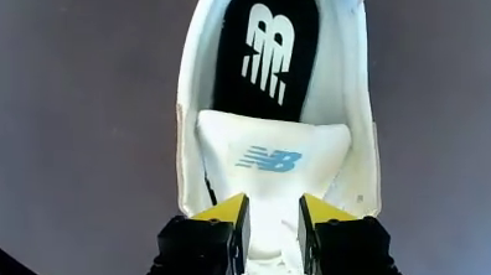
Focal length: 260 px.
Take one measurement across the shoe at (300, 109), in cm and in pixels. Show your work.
Actual size ≈ 8.8 cm
Opposite edges: (177, 120), (370, 103)
Apparent size = √((370 − 177)² + (120 − 103)²) = 194 px
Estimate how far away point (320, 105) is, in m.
0.150
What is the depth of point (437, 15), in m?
0.197
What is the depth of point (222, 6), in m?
0.106
